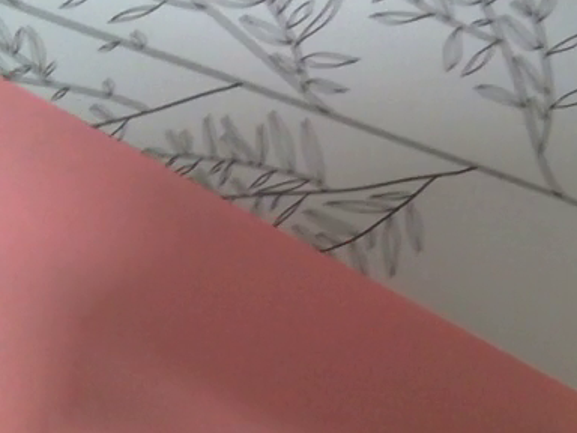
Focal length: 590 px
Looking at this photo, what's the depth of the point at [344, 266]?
Maybe 0.096 m.
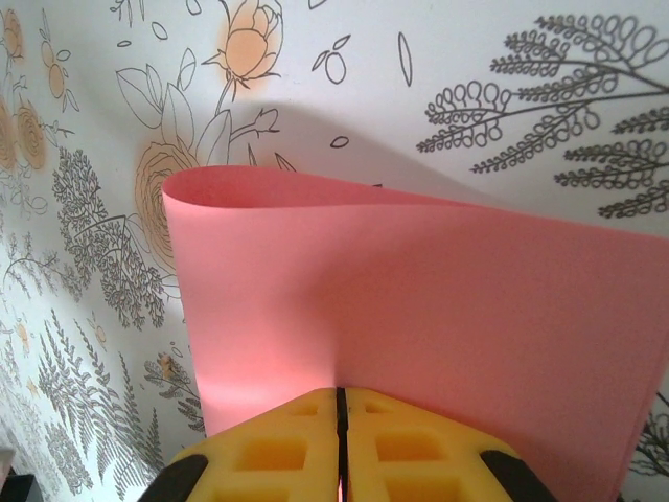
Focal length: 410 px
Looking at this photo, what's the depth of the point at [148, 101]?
Maybe 0.116 m.
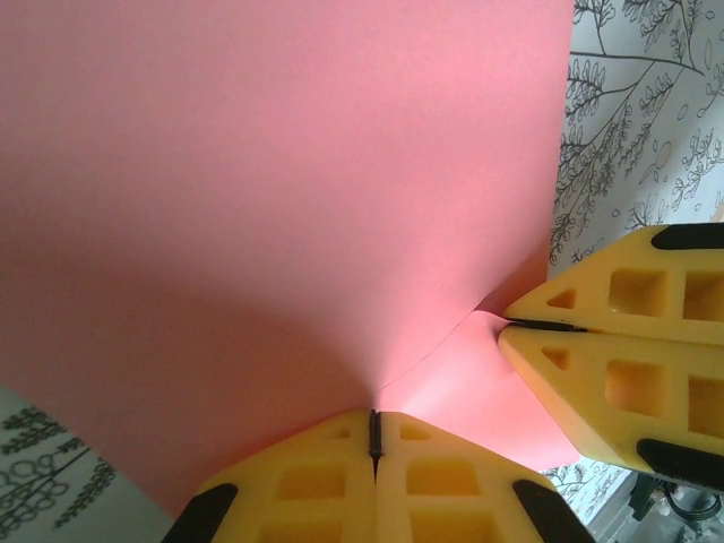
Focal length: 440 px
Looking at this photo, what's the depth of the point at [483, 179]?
Maybe 0.087 m.
